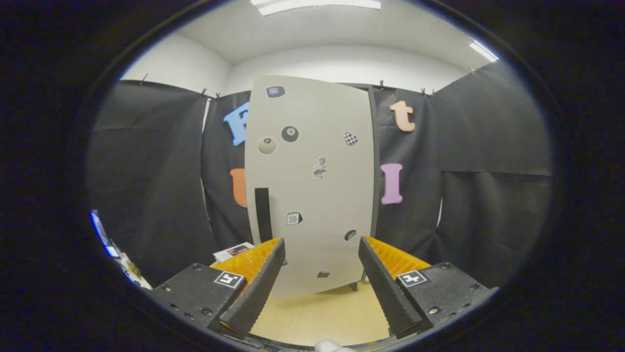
<question>What's the 3D distance point (385, 191) to point (227, 243)?
(A) 124.8 cm
(B) 218.5 cm
(C) 71.2 cm</question>
<answer>(A) 124.8 cm</answer>
<question>Please compute the straight-line distance between point (238, 161) and the shoe cabinet located at (313, 180).
(A) 46.8 cm
(B) 141.7 cm
(C) 81.5 cm</question>
<answer>(C) 81.5 cm</answer>
<question>Tell me the distance from the viewpoint to the shoe cabinet located at (313, 180).
(A) 17.5 cm
(B) 37.6 cm</question>
<answer>(B) 37.6 cm</answer>
<question>Give the 3D distance separating point (384, 217) and point (213, 199).
(A) 56.4 cm
(B) 122.3 cm</question>
<answer>(B) 122.3 cm</answer>
<question>How far is point (227, 243) from me, looking through this camera?
(A) 60.1 cm
(B) 101.2 cm</question>
<answer>(B) 101.2 cm</answer>
<question>What's the 3D distance point (443, 123) to point (317, 166)?
(A) 61.1 cm
(B) 112.2 cm</question>
<answer>(B) 112.2 cm</answer>
<question>More than 20 cm between the camera and point (317, 166)?
(A) Yes
(B) No</question>
<answer>(A) Yes</answer>
